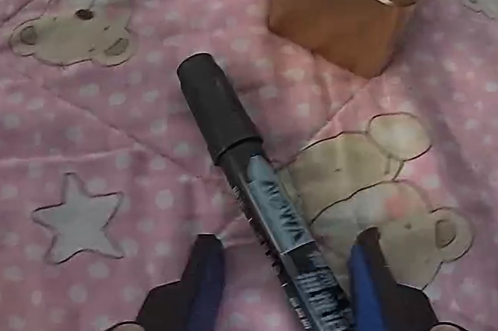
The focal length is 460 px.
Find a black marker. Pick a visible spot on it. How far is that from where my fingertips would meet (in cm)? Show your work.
Where the fingertips would meet: pixel (284, 249), depth ~ 13.1 cm
Black marker: pixel (312, 289), depth ~ 11.0 cm
Forward = object depth - fingertip depth = 11.0 - 13.1 = -2.1 cm
Right of the fingertips ~ 0.7 cm
Down from the fingertips ~ 0.5 cm
Straight-line distance = sqrt(forward**2 + right**2 + down**2) = sqrt((-2.1)**2 + 0.7**2 + 0.5**2) = 2.3 cm
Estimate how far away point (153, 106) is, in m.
0.143
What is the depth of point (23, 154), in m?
0.131
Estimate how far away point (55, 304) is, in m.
0.113
